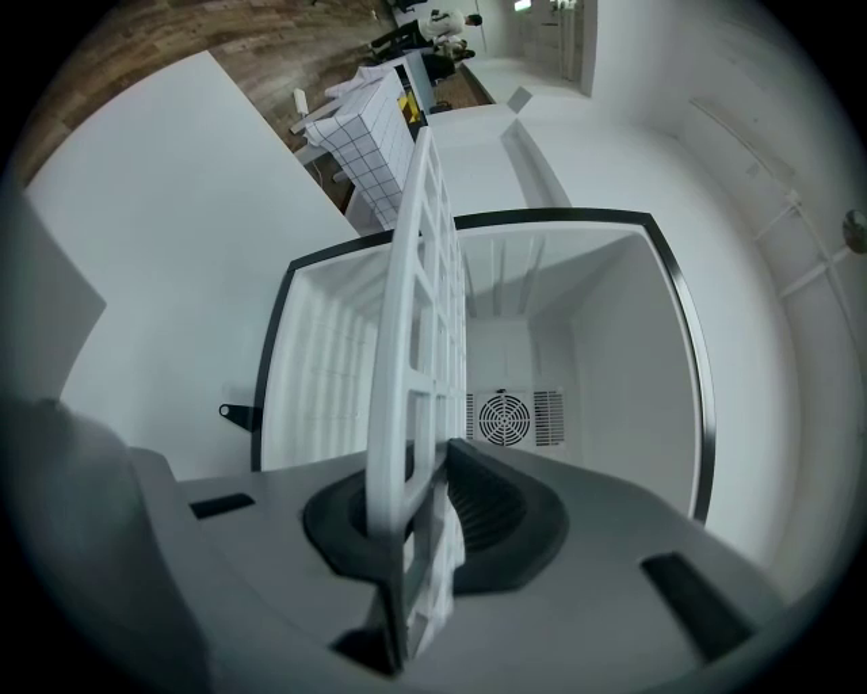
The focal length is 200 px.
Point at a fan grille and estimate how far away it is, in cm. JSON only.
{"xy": [504, 418], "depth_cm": 29.7}
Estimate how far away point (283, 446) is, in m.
0.20
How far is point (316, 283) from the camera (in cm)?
22.8
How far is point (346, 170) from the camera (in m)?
0.57
